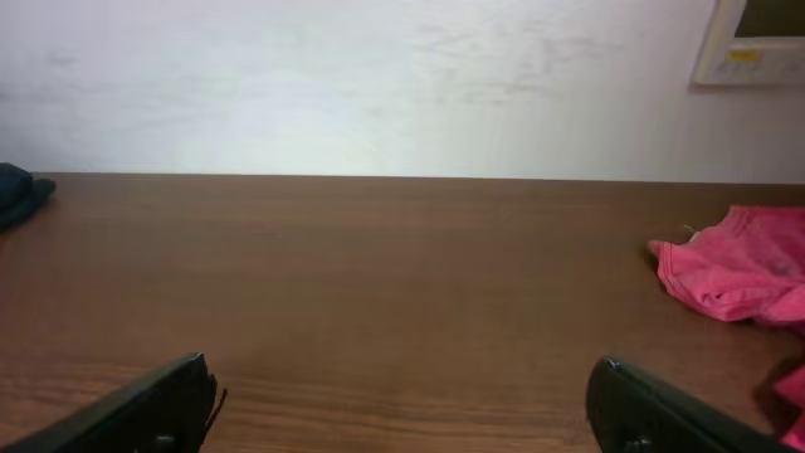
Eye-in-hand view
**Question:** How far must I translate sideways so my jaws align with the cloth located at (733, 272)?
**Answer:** Approximately 29.5 centimeters to the right.

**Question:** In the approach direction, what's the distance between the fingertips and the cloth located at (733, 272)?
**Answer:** The cloth located at (733, 272) is 23.8 centimeters ahead.

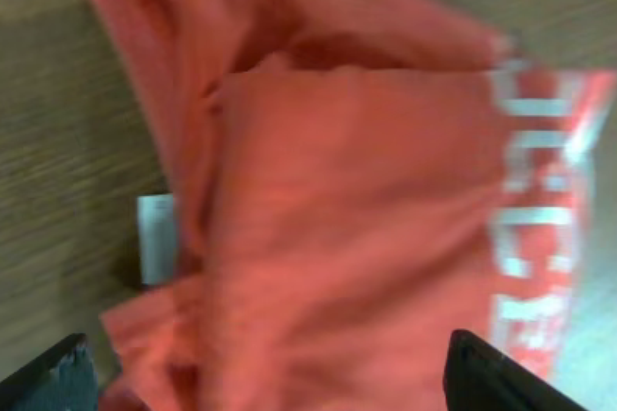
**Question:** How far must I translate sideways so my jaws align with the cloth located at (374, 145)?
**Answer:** Approximately 3.6 centimeters to the right.

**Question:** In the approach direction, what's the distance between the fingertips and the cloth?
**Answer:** The cloth is 9.8 centimeters ahead.

